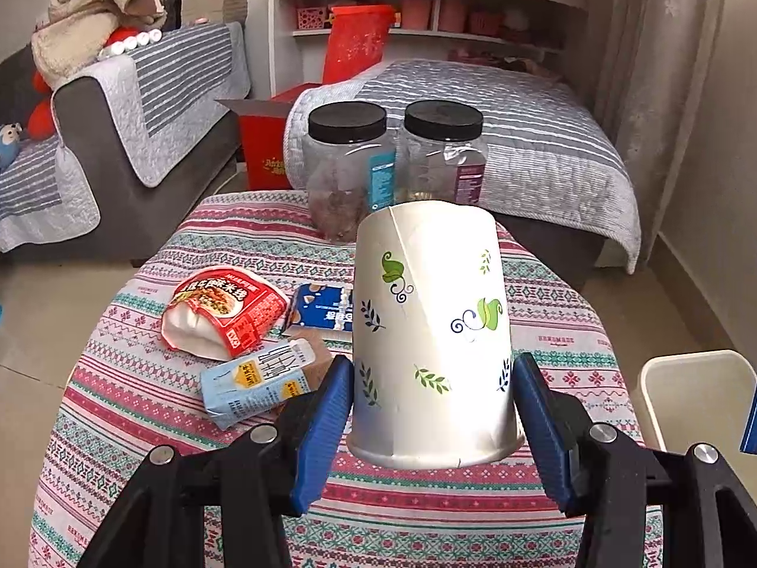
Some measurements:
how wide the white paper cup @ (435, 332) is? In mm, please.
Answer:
49 mm.
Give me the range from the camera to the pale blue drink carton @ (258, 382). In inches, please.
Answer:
10 in.
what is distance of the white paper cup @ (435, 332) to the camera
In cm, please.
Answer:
10 cm.
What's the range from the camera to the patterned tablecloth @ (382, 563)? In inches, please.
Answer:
8 in.
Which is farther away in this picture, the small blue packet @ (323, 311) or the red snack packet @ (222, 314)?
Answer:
The small blue packet.
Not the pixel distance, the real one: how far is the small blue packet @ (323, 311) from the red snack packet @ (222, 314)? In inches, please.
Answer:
4 in.
